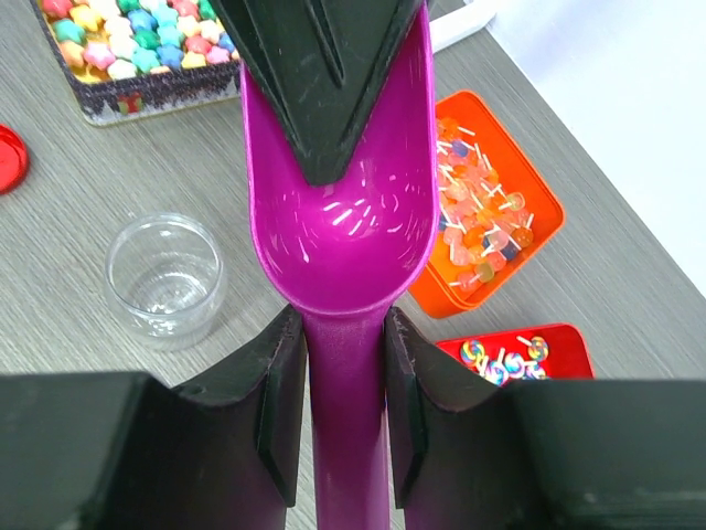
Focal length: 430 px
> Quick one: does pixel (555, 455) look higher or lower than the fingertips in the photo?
Lower
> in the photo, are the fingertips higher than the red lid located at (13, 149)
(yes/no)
No
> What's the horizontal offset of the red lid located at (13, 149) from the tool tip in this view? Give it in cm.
Left 27.2 centimeters
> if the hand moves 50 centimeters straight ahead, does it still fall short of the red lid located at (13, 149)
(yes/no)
No
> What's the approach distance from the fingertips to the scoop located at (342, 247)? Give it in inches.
Approximately 0.8 inches
